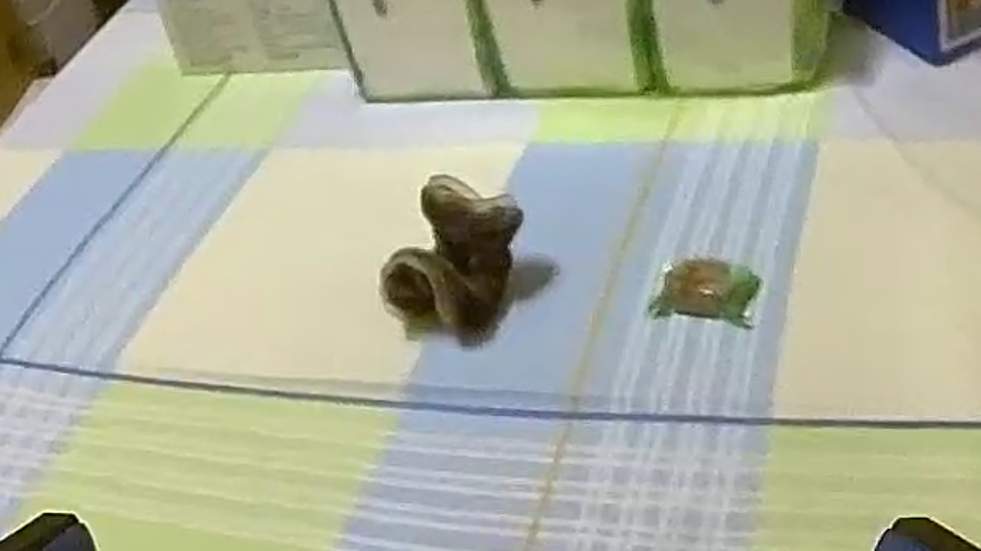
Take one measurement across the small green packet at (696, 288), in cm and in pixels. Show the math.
Real size ≈ 4.0 cm
Edge pixels: (660, 285), (758, 295)
Size in the image = √((758 − 660)² + (295 − 285)²) = 99 px
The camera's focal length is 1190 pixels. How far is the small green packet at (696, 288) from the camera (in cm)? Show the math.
Distance from the camera = focal length × real size ÷ size in the image = 1190 × 4.0 ÷ 99 = 48.1 cm
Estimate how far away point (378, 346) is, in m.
0.501
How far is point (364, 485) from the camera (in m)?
0.440
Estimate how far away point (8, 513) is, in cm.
46.3
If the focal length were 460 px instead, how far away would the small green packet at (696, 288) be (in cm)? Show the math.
Distance from the camera = focal length × real size ÷ size in the image = 460 × 4.0 ÷ 99 = 18.6 cm
